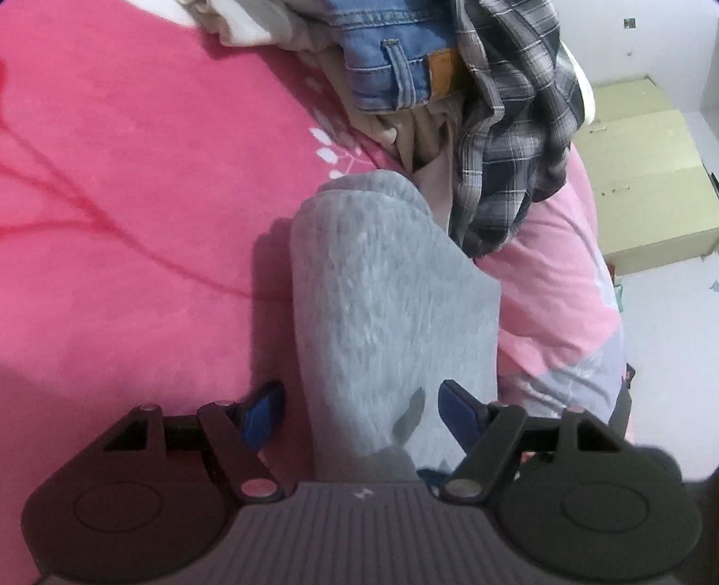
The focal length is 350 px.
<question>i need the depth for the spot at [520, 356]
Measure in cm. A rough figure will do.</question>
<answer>42</answer>
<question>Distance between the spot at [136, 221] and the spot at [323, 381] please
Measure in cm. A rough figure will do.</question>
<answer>9</answer>
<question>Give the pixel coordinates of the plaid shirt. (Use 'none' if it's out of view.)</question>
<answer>[513, 127]</answer>
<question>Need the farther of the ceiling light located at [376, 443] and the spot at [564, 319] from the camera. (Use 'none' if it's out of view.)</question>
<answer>none</answer>
